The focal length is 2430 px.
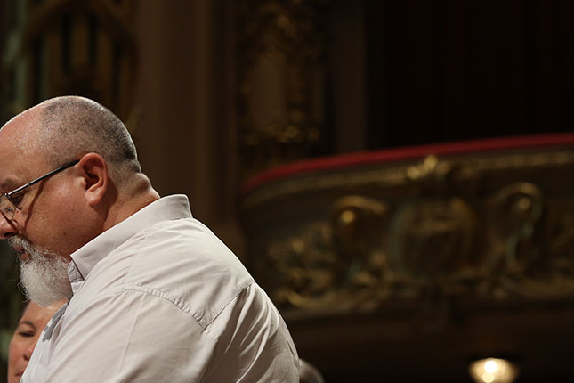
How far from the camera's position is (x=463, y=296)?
42.1 ft

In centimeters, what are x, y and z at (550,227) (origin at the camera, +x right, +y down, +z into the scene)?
(139, 19, 1285)

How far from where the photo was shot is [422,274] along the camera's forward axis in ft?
42.6

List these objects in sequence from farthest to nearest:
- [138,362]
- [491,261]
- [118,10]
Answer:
[118,10] > [491,261] > [138,362]

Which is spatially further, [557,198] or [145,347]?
[557,198]

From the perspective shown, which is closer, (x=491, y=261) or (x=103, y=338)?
(x=103, y=338)

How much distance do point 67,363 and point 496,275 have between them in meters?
9.75

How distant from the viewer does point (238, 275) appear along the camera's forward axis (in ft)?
11.4

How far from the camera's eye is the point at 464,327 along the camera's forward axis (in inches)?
509

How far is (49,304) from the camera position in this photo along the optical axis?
392 cm

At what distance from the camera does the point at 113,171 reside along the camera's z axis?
379 cm

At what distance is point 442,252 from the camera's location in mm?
12889

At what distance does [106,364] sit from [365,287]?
1016cm

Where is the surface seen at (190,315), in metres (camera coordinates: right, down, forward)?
(-0.13, 0.17, 3.24)

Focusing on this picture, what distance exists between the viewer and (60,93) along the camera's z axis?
14897mm

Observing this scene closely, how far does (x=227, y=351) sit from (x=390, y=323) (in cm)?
984

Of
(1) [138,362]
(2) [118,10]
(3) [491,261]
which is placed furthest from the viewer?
(2) [118,10]

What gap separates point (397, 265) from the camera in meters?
13.1

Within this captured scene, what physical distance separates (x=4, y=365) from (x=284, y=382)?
11.4m

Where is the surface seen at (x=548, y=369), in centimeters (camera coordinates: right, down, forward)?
(165, 112, 1535)

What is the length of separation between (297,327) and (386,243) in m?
0.77

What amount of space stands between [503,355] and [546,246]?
138 centimetres

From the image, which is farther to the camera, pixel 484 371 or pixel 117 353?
pixel 484 371
